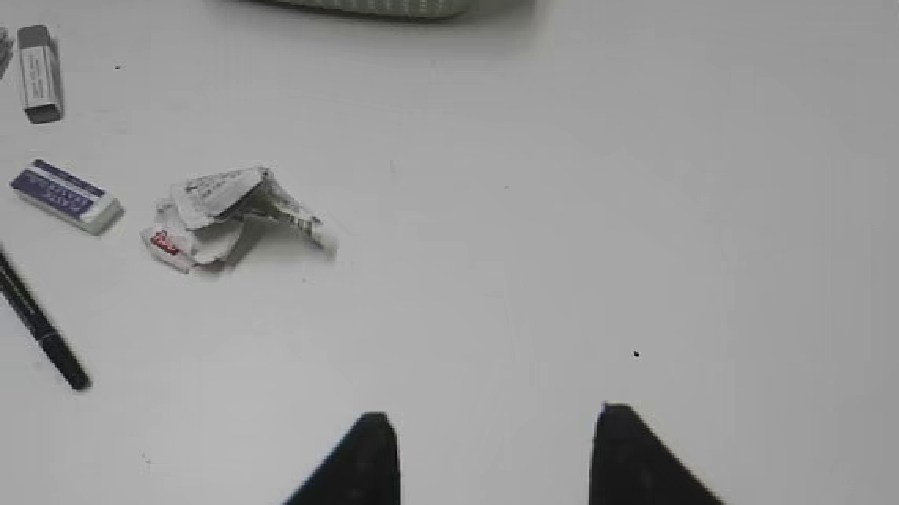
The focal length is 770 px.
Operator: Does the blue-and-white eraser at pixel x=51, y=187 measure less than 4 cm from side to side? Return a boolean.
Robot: True
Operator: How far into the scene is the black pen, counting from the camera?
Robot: 34.6 cm
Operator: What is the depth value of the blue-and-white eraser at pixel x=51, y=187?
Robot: 37.5 cm
